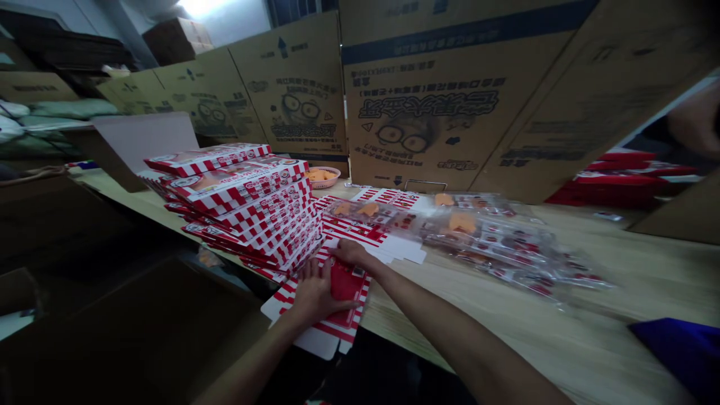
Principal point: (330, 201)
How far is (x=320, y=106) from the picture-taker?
716 mm

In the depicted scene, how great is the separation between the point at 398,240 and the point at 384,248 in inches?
2.24

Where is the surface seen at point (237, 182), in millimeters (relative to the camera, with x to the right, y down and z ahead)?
(-138, -37, 262)

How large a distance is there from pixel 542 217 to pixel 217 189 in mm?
917

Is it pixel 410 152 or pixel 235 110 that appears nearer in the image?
pixel 410 152

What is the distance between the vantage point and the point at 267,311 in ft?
1.161

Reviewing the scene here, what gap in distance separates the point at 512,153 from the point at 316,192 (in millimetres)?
690

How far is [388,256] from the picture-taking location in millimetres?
461

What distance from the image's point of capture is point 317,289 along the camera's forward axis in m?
0.343

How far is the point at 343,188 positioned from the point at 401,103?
0.462 m

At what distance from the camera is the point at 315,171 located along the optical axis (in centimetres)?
86.7

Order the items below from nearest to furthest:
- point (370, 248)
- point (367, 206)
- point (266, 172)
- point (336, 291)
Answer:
point (266, 172)
point (336, 291)
point (370, 248)
point (367, 206)

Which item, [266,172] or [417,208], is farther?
[417,208]

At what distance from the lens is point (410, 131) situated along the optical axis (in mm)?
585

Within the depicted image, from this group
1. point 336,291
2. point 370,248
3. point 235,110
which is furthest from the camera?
point 235,110

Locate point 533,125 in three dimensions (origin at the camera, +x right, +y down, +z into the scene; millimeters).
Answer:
(533, -264, 463)

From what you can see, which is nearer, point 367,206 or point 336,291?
point 336,291

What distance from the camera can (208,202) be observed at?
0.235 meters

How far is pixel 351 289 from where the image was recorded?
380mm

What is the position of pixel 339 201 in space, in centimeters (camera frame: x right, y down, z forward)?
(3.6, 0.1, 72.2)

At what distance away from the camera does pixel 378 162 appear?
0.721 metres

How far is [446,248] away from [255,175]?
51.3 cm

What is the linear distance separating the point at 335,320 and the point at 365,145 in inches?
27.28
